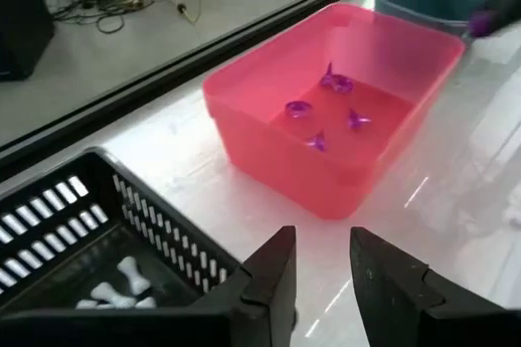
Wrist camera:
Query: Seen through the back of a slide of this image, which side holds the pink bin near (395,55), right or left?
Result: left
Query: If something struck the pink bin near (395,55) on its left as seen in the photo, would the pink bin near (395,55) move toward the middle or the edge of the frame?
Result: the edge
